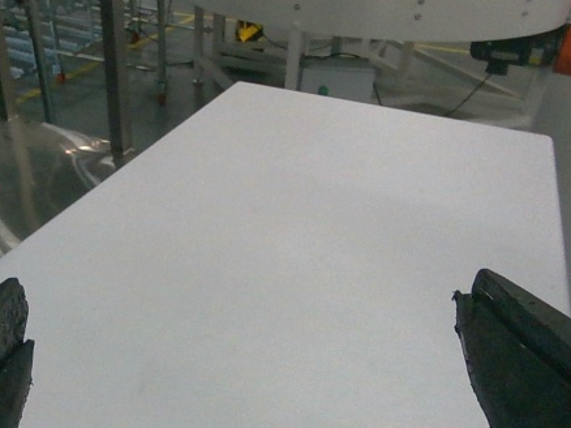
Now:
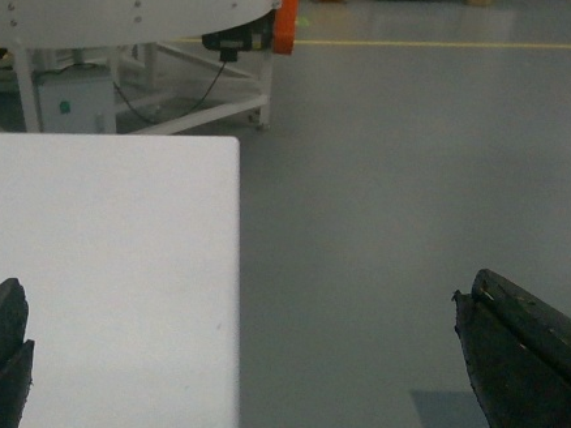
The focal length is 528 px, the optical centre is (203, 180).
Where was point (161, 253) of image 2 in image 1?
[481, 220]
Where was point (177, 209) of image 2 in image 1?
[493, 188]
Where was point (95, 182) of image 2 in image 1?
[409, 150]
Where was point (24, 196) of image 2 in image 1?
[345, 149]
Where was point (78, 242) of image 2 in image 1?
[401, 194]
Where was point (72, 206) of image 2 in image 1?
[390, 165]
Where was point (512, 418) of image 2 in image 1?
on the gripper
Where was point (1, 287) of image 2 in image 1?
on the gripper
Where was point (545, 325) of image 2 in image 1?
on the gripper
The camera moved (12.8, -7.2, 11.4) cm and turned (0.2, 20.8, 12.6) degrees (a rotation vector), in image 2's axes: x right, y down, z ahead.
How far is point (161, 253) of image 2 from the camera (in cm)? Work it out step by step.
Same point in image 1: (481, 220)
Lens distortion: small
With the camera's turn undone = (481, 220) rotated by (-0.2, -20.8, -12.6) degrees = (271, 182)
Disparity in x = 271 - 161 = 110 px
Pixels from centre = 271 - 203 = 68 px
Depth = (focal length * move right - pixels from centre * move ahead) / disparity = (528 * 12.8 - 68 * 11.4) / 110 = (6758.4 - 775.2) / 110 = 5983.2 / 110 = 54.4 cm
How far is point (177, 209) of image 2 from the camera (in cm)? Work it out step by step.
Same point in image 1: (493, 188)
Lens distortion: small
With the camera's turn undone = (493, 188) rotated by (-0.2, -20.8, -12.6) degrees = (274, 152)
Disparity in x = 274 - 177 = 97 px
Pixels from centre = 274 - 203 = 71 px
Depth = (focal length * move right - pixels from centre * move ahead) / disparity = (528 * 12.8 - 71 * 11.4) / 97 = (6758.4 - 809.4) / 97 = 5949 / 97 = 61.3 cm
